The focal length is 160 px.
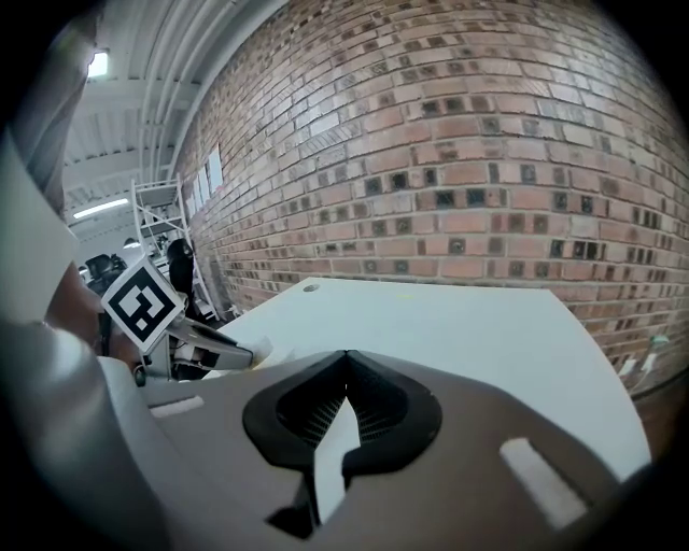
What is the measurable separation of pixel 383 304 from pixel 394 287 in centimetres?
8.9

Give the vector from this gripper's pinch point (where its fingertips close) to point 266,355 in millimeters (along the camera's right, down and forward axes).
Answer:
(-117, 76, 112)

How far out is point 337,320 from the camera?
0.342 meters

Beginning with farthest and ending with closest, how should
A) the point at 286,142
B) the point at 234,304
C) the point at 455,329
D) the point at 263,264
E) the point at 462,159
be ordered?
the point at 234,304
the point at 263,264
the point at 286,142
the point at 462,159
the point at 455,329

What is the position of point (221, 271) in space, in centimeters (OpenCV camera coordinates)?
(-111.6, -0.2, 122.9)

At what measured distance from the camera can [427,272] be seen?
0.430m

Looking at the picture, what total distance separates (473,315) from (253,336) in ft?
1.514

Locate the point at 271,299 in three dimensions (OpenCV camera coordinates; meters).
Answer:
(-0.242, 0.089, 0.490)

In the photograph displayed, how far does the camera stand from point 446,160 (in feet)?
1.021

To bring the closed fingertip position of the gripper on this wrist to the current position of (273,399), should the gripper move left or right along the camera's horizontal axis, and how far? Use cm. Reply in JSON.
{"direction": "left", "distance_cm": 2.2}

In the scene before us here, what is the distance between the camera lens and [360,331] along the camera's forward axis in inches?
11.56

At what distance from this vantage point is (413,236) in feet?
1.369

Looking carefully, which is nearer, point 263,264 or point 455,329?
point 455,329

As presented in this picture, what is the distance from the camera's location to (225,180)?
779 mm

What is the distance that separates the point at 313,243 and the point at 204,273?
1.951m

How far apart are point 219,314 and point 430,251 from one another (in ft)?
8.128

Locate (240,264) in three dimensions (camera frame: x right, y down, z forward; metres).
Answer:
(-0.710, -0.052, 0.968)

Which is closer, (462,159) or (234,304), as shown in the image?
(462,159)

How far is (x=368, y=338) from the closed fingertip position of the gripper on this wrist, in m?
0.185

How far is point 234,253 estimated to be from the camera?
38.21 inches

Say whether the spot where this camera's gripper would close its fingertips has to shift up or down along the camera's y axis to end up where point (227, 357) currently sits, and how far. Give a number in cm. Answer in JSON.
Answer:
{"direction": "down", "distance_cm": 5.4}

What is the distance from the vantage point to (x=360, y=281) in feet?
1.735

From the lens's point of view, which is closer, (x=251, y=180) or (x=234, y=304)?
(x=251, y=180)

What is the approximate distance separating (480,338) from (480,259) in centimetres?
23.1

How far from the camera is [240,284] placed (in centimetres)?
107.1

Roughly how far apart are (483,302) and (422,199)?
28.8 centimetres

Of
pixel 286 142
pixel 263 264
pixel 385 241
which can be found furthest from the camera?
pixel 263 264
